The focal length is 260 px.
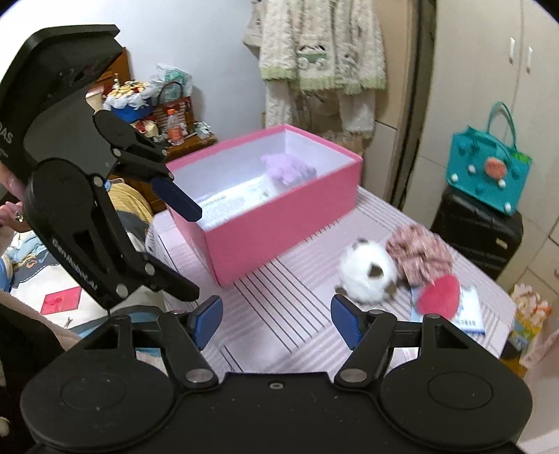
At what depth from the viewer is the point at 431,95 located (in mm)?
755

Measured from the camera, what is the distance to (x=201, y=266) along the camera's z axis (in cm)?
37.7

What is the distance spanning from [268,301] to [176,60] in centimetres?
134.5

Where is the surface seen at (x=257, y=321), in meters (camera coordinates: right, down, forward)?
(-0.023, 0.098, 0.312)

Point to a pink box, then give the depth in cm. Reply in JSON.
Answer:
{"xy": [279, 227], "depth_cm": 35.1}

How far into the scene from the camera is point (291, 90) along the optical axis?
0.918 m

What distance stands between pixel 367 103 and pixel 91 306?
1353 mm

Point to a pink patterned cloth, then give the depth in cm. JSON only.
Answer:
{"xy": [419, 254], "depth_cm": 30.3}

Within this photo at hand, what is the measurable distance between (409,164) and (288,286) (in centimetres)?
102.6

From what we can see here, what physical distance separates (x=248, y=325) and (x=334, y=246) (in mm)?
181

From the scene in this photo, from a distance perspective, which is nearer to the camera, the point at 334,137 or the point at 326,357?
the point at 326,357

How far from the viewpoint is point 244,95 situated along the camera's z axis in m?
1.375

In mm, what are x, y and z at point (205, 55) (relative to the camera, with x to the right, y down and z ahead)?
(-378, -1007, 1106)

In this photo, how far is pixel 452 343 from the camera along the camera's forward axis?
0.235 ft

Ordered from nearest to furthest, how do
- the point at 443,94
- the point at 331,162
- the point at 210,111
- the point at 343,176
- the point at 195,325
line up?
the point at 195,325, the point at 343,176, the point at 331,162, the point at 443,94, the point at 210,111

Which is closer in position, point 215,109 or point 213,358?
point 213,358

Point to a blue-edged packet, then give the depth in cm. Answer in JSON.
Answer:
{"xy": [468, 310], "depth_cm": 28.1}

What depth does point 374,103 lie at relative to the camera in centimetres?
107.4

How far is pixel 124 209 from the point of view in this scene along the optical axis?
88.1 cm

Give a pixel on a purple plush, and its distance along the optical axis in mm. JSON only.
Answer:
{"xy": [287, 167], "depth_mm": 417}

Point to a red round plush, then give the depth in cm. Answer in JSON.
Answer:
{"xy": [438, 295], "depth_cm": 26.7}

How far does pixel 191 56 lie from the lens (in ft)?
3.509
